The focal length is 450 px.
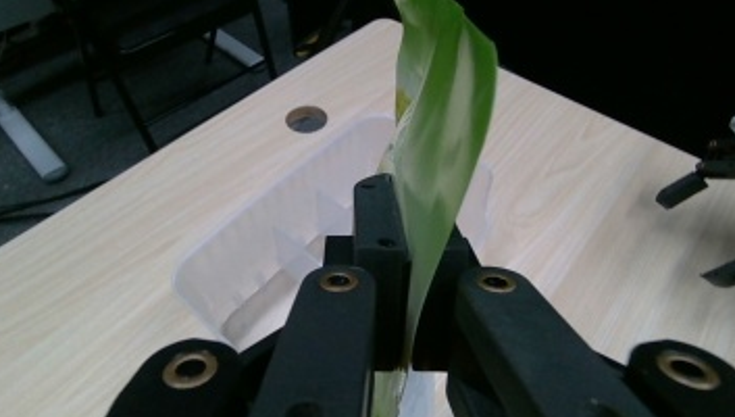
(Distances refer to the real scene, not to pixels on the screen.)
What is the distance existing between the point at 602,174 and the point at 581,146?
42 mm

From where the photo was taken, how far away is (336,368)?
57 millimetres

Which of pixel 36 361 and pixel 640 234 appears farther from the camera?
pixel 640 234

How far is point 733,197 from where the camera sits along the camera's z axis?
1.570 ft

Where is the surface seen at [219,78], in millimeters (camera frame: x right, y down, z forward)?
(-525, -462, 1598)

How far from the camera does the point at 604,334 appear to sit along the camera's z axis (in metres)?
0.378

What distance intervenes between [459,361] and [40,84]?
1.948m

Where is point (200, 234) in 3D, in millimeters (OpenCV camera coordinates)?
(-159, 25, 428)

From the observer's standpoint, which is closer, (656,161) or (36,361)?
(36,361)

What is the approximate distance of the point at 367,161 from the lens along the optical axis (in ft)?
1.418

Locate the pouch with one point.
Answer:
(440, 119)

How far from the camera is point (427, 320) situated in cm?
8.7

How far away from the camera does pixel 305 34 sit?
1471 mm

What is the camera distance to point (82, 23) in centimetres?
103.5

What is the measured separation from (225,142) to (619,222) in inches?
16.68

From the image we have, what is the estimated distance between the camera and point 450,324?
8.5 cm

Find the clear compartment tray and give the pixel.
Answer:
[252,265]

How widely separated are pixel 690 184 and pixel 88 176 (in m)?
1.439

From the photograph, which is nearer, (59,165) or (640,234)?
(640,234)
